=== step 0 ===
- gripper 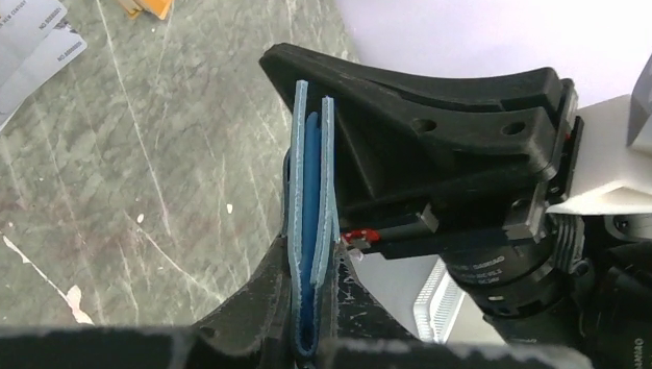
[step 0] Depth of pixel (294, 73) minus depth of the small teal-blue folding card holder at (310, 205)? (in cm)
7.9 cm
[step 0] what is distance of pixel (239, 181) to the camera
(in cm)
48.4 cm
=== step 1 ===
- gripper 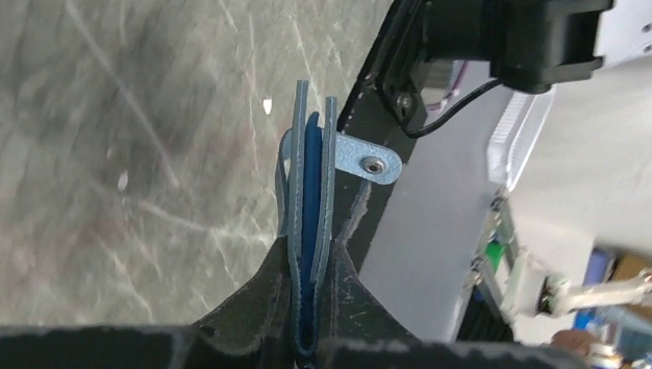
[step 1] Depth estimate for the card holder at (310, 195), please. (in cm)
11.8 cm
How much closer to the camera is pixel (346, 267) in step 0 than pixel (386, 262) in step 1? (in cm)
36.8 cm
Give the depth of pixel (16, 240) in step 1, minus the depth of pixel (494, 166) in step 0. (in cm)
2.8 cm
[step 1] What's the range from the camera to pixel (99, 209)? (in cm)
21.4 cm
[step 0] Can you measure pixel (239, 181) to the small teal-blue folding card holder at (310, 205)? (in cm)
37.8 cm
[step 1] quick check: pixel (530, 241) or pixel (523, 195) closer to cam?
pixel (523, 195)
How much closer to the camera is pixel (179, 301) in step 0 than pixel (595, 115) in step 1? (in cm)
82.0 cm
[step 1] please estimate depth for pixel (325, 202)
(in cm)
11.6 cm
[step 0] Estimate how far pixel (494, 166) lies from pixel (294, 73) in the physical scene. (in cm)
9.2 cm
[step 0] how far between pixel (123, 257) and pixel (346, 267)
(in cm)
29.6 cm
